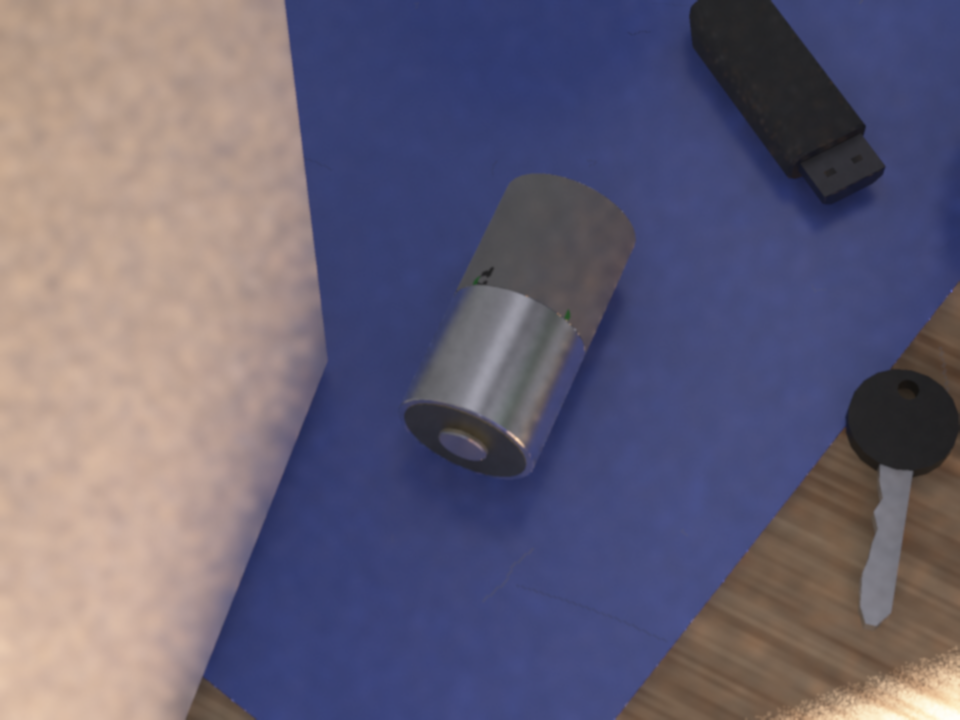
Looking through the camera, the key at (896, 458) is about 38.8 centimetres away.
The image puts the plug at (785, 96) at a depth of 41.6 centimetres.
Along the camera's viewing axis, pixel (18, 385) is 23.6 centimetres out.
Of pixel (303, 272) and pixel (266, 144), the one farther from the camera is pixel (303, 272).
Looking at pixel (474, 623) and pixel (178, 547), the one further back is pixel (474, 623).
The z-distance from the camera to pixel (303, 87) is 42.7 centimetres.
By my estimate, the battery at (518, 326) is 37.4 centimetres from the camera.
